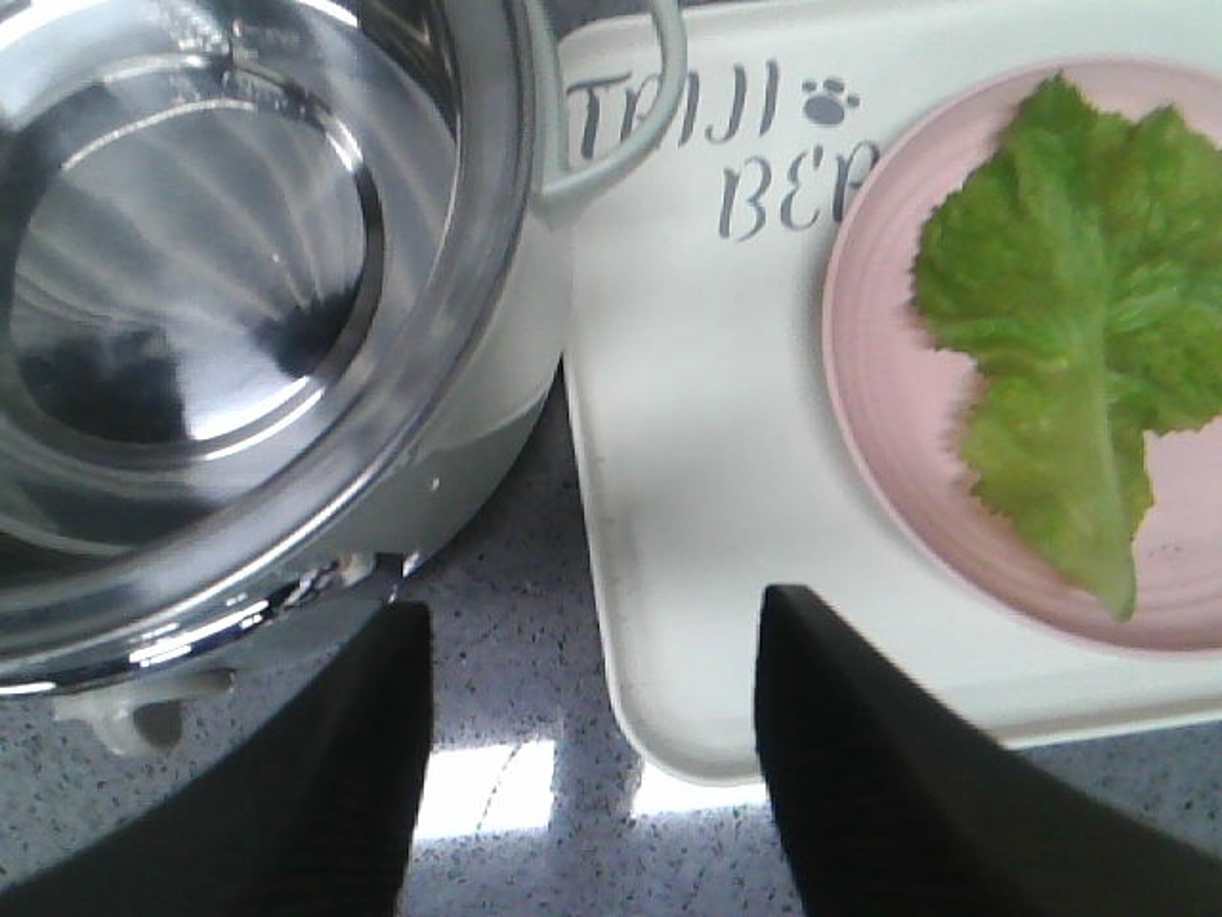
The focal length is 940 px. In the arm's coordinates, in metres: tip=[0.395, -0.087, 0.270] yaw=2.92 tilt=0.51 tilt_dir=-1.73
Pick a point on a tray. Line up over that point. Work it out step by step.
Tray: at (722, 488)
Going straight down, the gripper lands at: (594, 583)
Error right in the picture ≈ 0.042 m
Error up in the picture ≈ 0.032 m
Picture right, in the arm's axes = (cos(yaw), sin(yaw)) = (cos(2.92), sin(2.92)) = (-0.976, 0.220)
Picture up, in the arm's axes = (-sin(yaw), cos(yaw)) = (-0.220, -0.976)
Move = error right × picture right + error up × picture up = 0.042 × (-0.976, 0.220) + 0.032 × (-0.220, -0.976) = (-0.048, -0.022) m
New position = tip + move = (0.395, -0.087) + (-0.048, -0.022) = (0.347, -0.109) m
Distance to move = √((-0.048)² + (-0.022)²) = 0.053 m
Lined up before moving (within 0.02 m)? 0.053 ≥ 0.02, so no
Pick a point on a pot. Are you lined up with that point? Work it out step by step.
Pot: at (287, 214)
Going straight down, the gripper lands at: (594, 583)
Error right in the picture ≈ -0.101 m
Error up in the picture ≈ 0.118 m
Picture right, in the arm's axes = (cos(yaw), sin(yaw)) = (cos(2.92), sin(2.92)) = (-0.976, 0.220)
Picture up, in the arm's axes = (-sin(yaw), cos(yaw)) = (-0.220, -0.976)
Move = error right × picture right + error up × picture up = -0.101 × (-0.976, 0.220) + 0.118 × (-0.220, -0.976) = (0.073, -0.137) m
New position = tip + move = (0.395, -0.087) + (0.073, -0.137) = (0.468, -0.224) m
Distance to move = √(0.073² + (-0.137)²) = 0.155 m
Lined up (within 0.02 m)? 0.155 ≥ 0.02, so no
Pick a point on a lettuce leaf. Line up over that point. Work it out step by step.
Lettuce leaf: at (1066, 268)
Going straight down, the gripper lands at: (594, 583)
Error right in the picture ≈ 0.148 m
Error up in the picture ≈ 0.102 m
Picture right, in the arm's axes = (cos(yaw), sin(yaw)) = (cos(2.92), sin(2.92)) = (-0.976, 0.220)
Picture up, in the arm's axes = (-sin(yaw), cos(yaw)) = (-0.220, -0.976)
Move = error right × picture right + error up × picture up = 0.148 × (-0.976, 0.220) + 0.102 × (-0.220, -0.976) = (-0.167, -0.067) m
New position = tip + move = (0.395, -0.087) + (-0.167, -0.067) = (0.228, -0.154) m
Distance to move = √((-0.167)² + (-0.067)²) = 0.180 m
Lined up before moving (within 0.02 m)? 0.180 ≥ 0.02, so no
